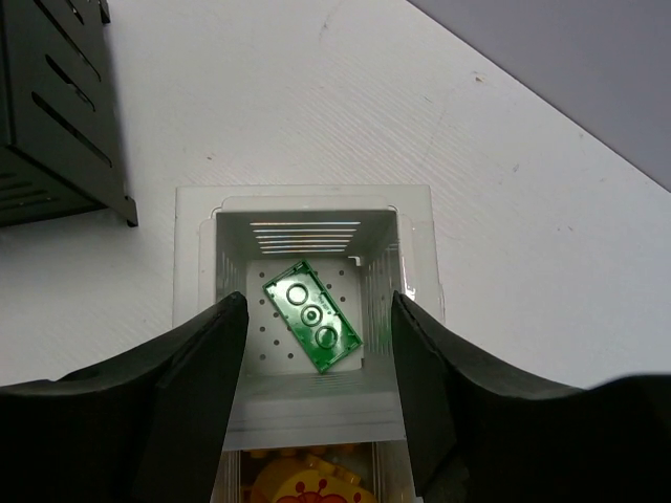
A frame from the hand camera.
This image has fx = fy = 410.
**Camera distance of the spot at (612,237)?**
32.3 cm

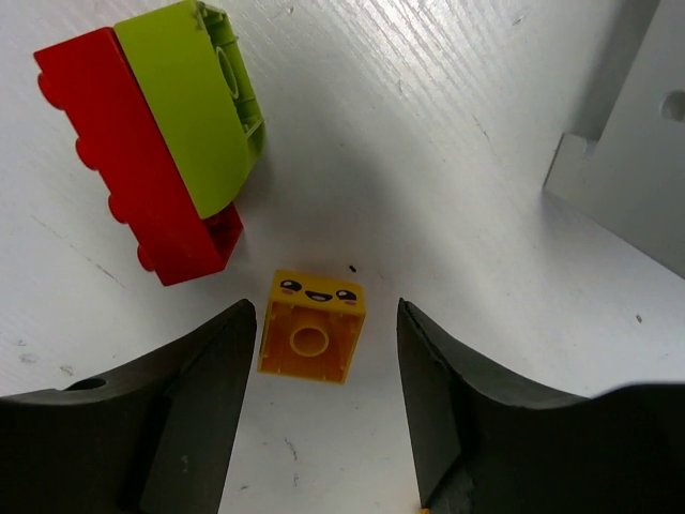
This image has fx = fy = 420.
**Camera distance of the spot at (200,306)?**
16.0 cm

